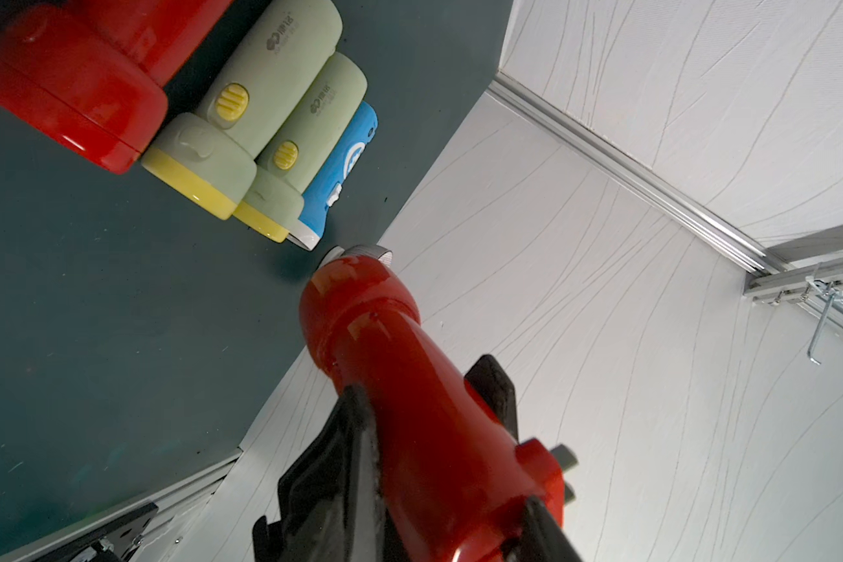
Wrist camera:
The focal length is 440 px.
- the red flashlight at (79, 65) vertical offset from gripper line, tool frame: 82 mm up
